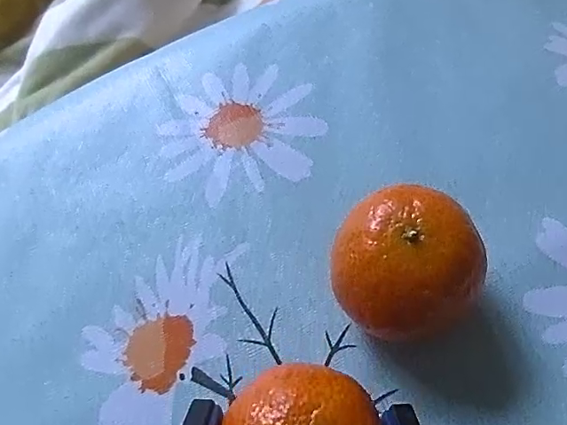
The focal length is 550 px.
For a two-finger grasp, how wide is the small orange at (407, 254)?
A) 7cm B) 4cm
B
